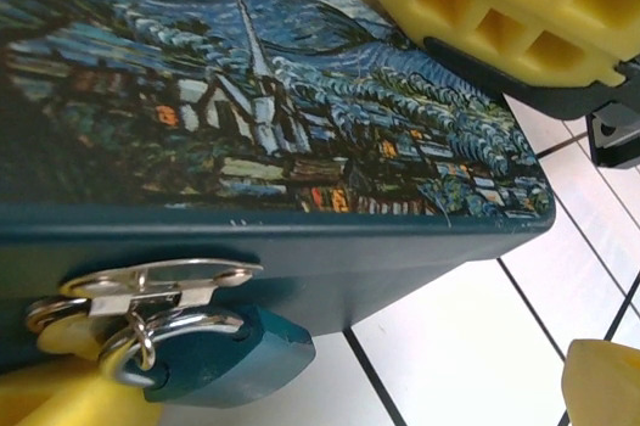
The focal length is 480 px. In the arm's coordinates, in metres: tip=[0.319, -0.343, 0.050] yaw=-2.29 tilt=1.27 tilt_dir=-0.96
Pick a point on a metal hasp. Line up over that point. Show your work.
Metal hasp: pixel (153, 284)
Where the gripper would land: (261, 413)
Offset right in the picture ≈ -0.046 m
Offset up in the picture ≈ -0.008 m (measured parallel to the ground, though from here the point appears above the landing spot)
Picture right, in the arm's axes = (cos(yaw), sin(yaw)) = (cos(-2.29), sin(-2.29)) = (-0.659, -0.752)
Picture up, in the arm's axes = (-sin(yaw), cos(yaw)) = (0.752, -0.659)
Move = offset right * picture right + offset up * picture up = -0.046 * (-0.659, -0.752) + (-0.008) * (0.752, -0.659) = (0.024, 0.040) m
New position = tip + move = (0.319, -0.343) + (0.024, 0.040) = (0.343, -0.303) m
Distance to move = sqrt(0.024^2 + 0.040^2) = 0.047 m
Lined up before the move (within 0.02 m)? 0.047 >= 0.02, so no
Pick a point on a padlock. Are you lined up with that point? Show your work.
Padlock: pixel (230, 356)
Where the gripper would land: (261, 413)
Offset right in the picture ≈ -0.027 m
Offset up in the picture ≈ -0.005 m (measured parallel to the ground, though from here the point appears above the landing spot)
Picture right, in the arm's axes = (cos(yaw), sin(yaw)) = (cos(-2.29), sin(-2.29)) = (-0.659, -0.752)
Picture up, in the arm's axes = (-sin(yaw), cos(yaw)) = (0.752, -0.659)
Move = offset right * picture right + offset up * picture up = -0.027 * (-0.659, -0.752) + (-0.005) * (0.752, -0.659) = (0.014, 0.024) m
New position = tip + move = (0.319, -0.343) + (0.014, 0.024) = (0.333, -0.319) m
Distance to move = sqrt(0.014^2 + 0.024^2) = 0.028 m
Lined up (within 0.02 m)? 0.028 >= 0.02, so no
